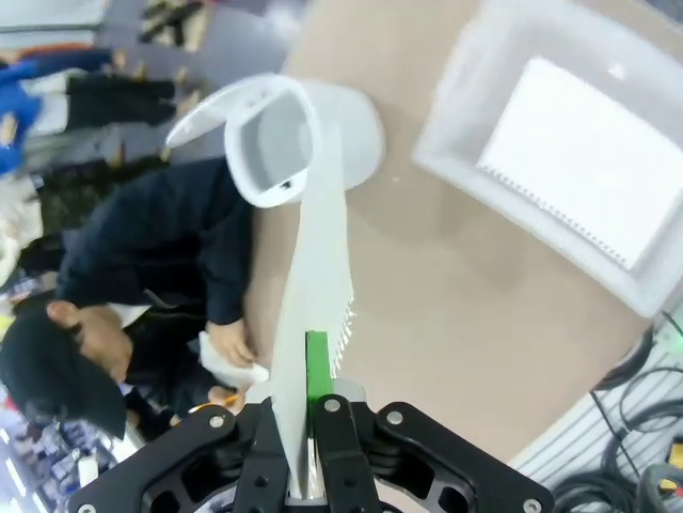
farther target (point (202, 247), point (441, 238)): point (202, 247)
depth at point (236, 385): 79cm
camera proximity point (170, 221) vs point (98, 58): point (170, 221)
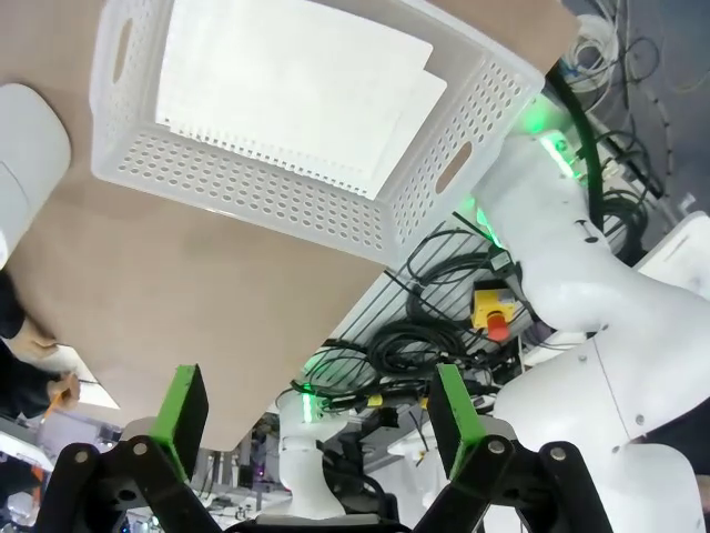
farther target (point (144, 66), point (332, 265)): point (332, 265)
depth at point (356, 264): 48cm
camera proximity point (465, 481) vs point (183, 122): point (465, 481)
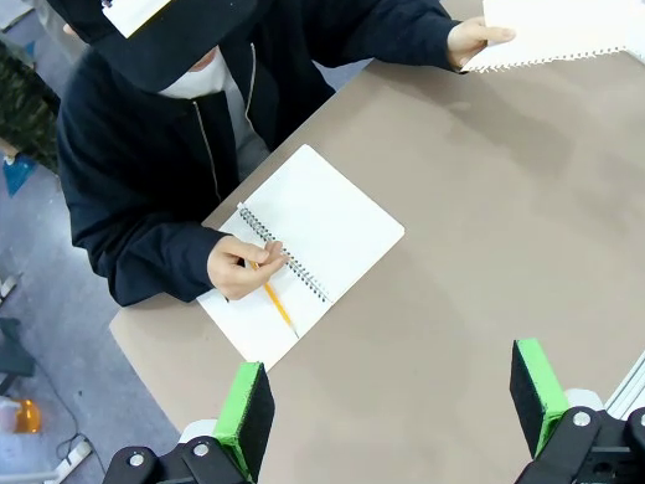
farther target (point (170, 132), point (16, 385)): point (16, 385)
depth at point (563, 200): 55cm
camera proximity point (14, 144) vs point (592, 178): point (592, 178)
